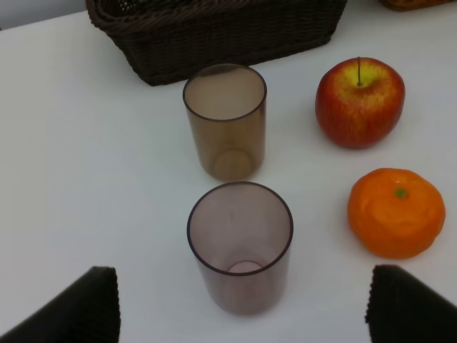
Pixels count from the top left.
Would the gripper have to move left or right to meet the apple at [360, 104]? Right
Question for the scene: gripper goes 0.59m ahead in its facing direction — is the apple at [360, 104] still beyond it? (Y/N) N
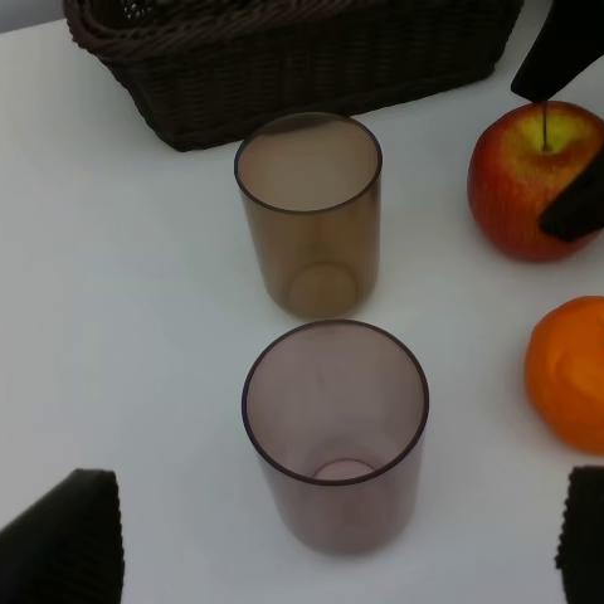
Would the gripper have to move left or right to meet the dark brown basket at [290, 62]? Left
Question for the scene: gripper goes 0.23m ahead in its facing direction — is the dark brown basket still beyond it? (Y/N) Y
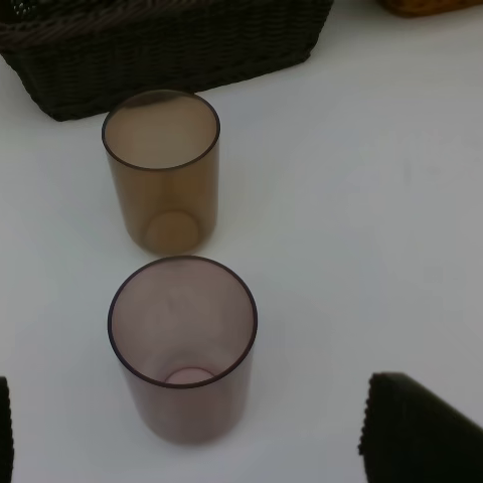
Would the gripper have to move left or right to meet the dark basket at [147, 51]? Left
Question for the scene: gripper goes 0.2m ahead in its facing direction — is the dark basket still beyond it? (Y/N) Y
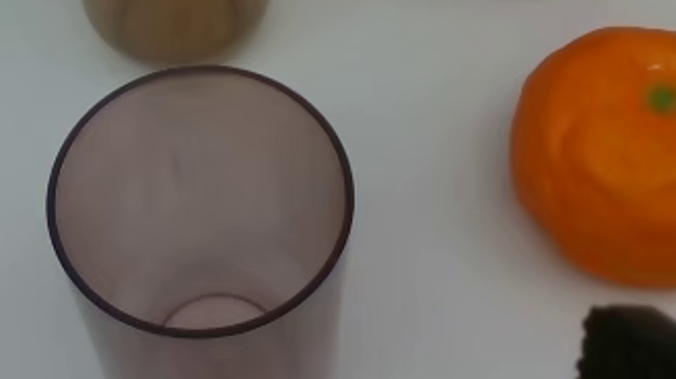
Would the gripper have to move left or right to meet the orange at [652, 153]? Right
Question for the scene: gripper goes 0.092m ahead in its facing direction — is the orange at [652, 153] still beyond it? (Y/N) Y
